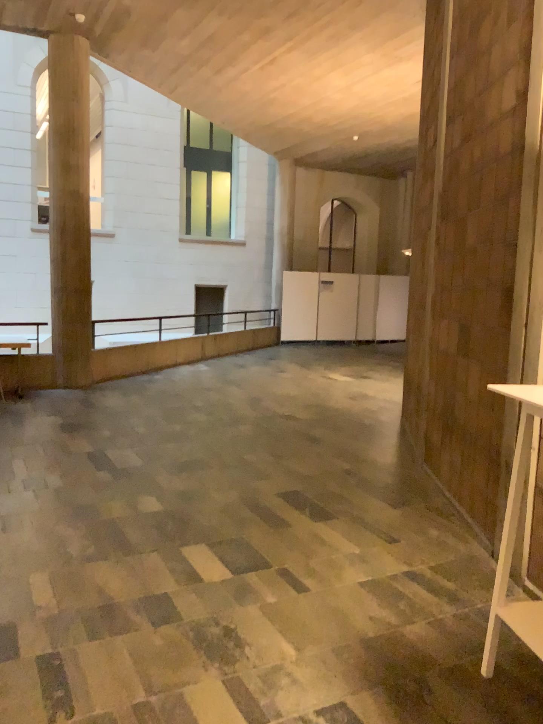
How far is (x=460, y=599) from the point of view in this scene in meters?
3.05

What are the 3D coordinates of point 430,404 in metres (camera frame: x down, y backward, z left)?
(0.37, -4.98, -1.29)

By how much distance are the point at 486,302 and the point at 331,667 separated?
2.32 meters

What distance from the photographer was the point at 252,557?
3.44m

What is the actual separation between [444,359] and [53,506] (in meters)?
3.02

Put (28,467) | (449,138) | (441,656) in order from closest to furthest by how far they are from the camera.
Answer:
(441,656)
(449,138)
(28,467)

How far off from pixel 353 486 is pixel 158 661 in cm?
247

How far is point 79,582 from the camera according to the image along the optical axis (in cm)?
308

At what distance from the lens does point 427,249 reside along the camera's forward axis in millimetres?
4977

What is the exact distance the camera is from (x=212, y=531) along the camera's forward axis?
3768 mm

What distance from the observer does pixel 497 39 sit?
3691mm

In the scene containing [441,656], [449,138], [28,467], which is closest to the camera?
[441,656]

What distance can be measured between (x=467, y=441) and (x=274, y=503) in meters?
1.38

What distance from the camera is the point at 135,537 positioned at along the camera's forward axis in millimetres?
3643

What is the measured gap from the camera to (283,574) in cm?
326

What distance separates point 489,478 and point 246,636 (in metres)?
1.71

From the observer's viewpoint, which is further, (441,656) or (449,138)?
(449,138)

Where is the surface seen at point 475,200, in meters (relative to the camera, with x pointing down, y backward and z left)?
(-1.06, -4.02, -1.34)

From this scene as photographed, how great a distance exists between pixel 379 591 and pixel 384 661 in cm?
60

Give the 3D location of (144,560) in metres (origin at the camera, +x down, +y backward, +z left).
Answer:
(1.11, -3.35, 0.71)

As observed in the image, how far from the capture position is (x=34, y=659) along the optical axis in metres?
2.45

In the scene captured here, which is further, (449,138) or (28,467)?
(28,467)
